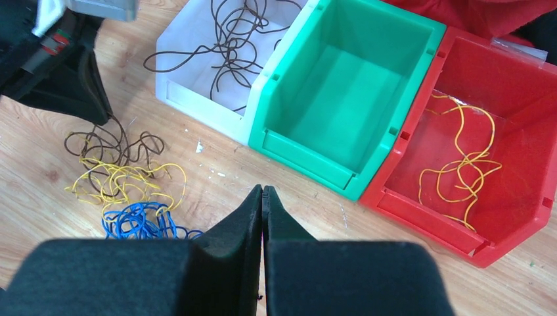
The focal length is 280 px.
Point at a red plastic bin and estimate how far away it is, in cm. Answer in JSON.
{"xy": [490, 78], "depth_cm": 27.5}
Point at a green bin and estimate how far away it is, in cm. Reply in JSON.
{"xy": [339, 91], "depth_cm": 33.3}
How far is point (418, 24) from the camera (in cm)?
26.6
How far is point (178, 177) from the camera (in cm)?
31.6
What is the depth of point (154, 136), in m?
0.333
